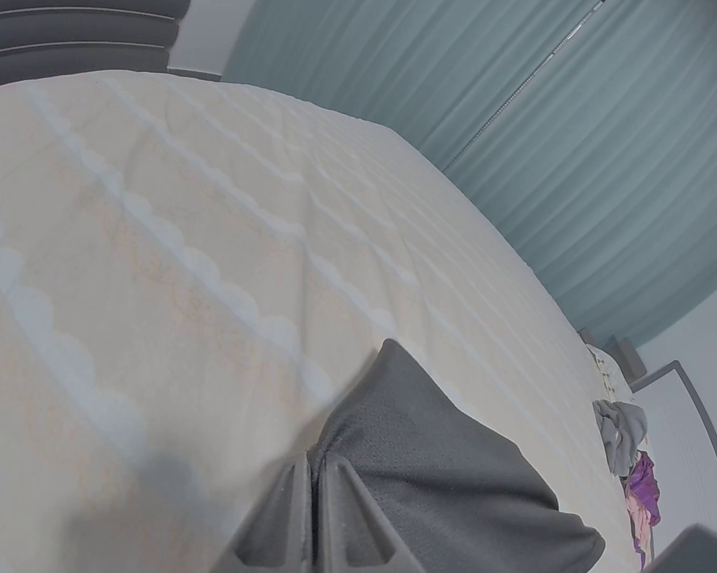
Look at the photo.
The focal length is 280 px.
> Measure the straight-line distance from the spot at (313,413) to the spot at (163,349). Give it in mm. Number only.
73
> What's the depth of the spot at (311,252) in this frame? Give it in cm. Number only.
19.5
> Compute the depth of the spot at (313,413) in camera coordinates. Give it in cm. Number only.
12.0
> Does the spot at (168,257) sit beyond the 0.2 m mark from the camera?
No.
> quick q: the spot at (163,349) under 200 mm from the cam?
Yes.
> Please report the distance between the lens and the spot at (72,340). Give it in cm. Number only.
6.8
